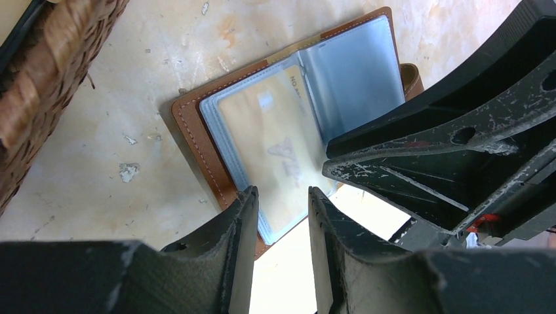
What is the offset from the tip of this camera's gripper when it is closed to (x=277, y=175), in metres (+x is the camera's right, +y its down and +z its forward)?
(-0.003, -0.009, 0.016)

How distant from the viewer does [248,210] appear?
0.111 m

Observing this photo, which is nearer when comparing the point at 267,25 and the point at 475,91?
the point at 475,91

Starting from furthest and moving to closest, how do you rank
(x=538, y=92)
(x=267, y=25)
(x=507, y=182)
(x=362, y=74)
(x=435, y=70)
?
(x=435, y=70), (x=362, y=74), (x=267, y=25), (x=507, y=182), (x=538, y=92)

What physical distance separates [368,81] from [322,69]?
0.039 metres

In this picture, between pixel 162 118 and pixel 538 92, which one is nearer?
pixel 538 92

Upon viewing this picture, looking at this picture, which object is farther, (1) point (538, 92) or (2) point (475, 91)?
(2) point (475, 91)

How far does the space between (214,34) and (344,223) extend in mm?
109

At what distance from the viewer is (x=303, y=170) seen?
6.89 inches

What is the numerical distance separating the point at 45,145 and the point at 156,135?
0.041 meters

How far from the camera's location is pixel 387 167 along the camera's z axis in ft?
0.497

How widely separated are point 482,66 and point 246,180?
0.126 meters

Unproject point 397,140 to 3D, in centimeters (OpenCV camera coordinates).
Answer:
(5.7, -0.8, 14.2)

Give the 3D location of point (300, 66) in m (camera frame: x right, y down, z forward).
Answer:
(0.010, -0.053, 0.165)

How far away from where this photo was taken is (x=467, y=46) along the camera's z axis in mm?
292

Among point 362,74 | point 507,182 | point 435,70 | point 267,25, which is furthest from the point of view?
point 435,70

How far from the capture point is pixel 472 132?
0.117 m

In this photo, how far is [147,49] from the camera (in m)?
0.124

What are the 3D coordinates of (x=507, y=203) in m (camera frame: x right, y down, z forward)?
(0.104, 0.022, 0.129)

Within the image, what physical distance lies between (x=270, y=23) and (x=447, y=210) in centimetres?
14.3

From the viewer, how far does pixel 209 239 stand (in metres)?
0.080

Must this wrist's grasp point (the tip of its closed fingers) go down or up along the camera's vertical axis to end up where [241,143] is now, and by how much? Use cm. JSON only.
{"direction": "up", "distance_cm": 2.6}

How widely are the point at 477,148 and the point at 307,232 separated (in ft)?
0.395

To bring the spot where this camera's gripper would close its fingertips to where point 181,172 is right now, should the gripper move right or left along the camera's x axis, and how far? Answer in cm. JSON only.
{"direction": "left", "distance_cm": 5.0}

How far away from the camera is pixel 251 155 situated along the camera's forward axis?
15.3cm

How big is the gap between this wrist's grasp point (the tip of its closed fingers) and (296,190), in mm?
28

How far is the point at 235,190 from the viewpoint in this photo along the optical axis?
0.151m
